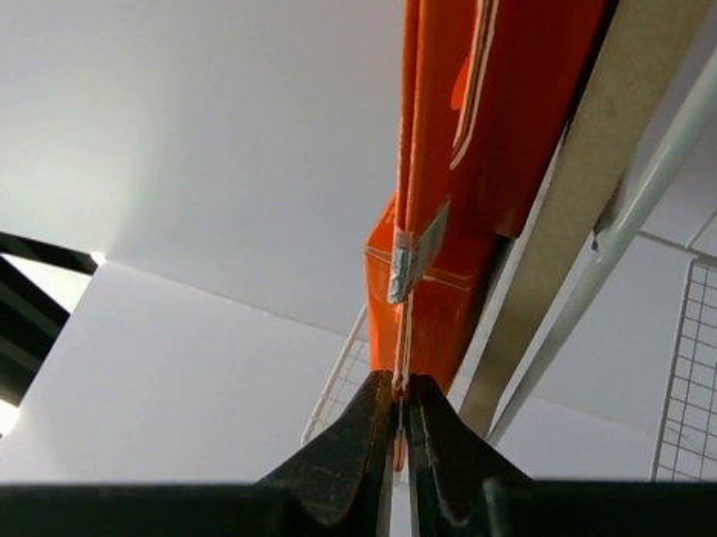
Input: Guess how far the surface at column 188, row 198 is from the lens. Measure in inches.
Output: I'd estimate 23.7 in.
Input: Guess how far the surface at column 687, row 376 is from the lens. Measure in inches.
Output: I'd estimate 12.3 in.
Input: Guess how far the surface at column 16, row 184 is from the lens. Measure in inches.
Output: I'd estimate 27.9 in.
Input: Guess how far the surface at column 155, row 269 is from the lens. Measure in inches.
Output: I'd estimate 32.1 in.
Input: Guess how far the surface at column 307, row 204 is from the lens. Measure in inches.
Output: I'd estimate 20.8 in.
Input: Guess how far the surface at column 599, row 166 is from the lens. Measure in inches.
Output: I'd estimate 3.1 in.
